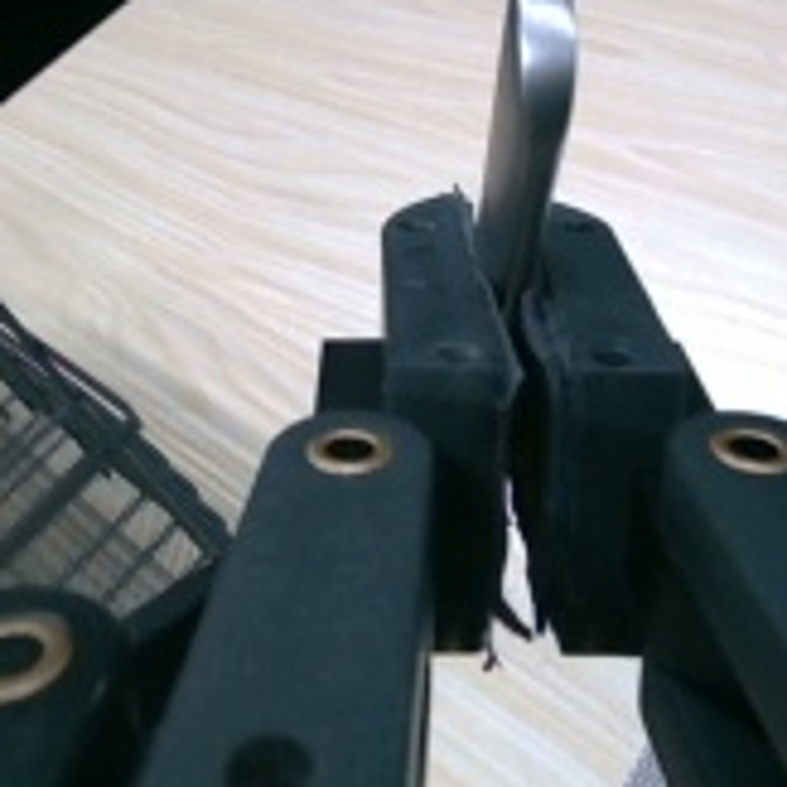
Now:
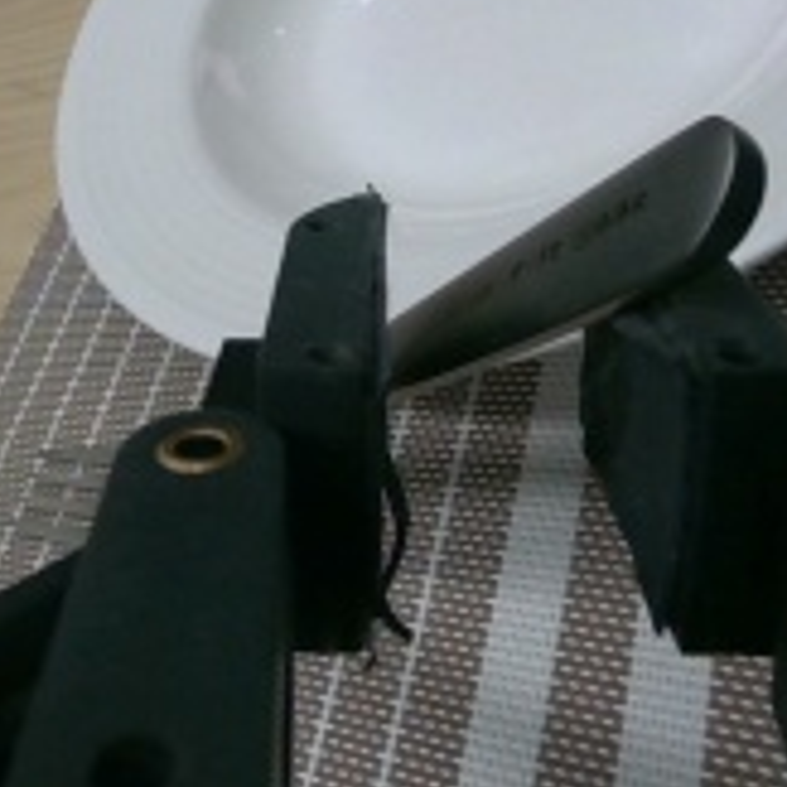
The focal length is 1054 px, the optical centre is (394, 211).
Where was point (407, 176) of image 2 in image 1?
out of view
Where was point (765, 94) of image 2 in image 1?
out of view
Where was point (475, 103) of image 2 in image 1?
out of view
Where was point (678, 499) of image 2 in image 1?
on the gripper
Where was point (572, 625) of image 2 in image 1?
out of view
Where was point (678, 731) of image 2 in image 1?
out of view
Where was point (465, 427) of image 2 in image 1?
out of view
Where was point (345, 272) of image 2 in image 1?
on the gripper
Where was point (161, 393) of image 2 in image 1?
out of view
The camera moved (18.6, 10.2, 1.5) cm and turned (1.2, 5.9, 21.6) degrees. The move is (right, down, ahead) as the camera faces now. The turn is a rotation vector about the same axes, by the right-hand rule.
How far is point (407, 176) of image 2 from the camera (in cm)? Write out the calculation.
Match in image 1: out of view, so can't triangulate
Depth by eye ≈ 21.8 cm
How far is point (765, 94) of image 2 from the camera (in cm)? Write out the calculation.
Match in image 1: out of view, so can't triangulate
Depth by eye ≈ 16.3 cm
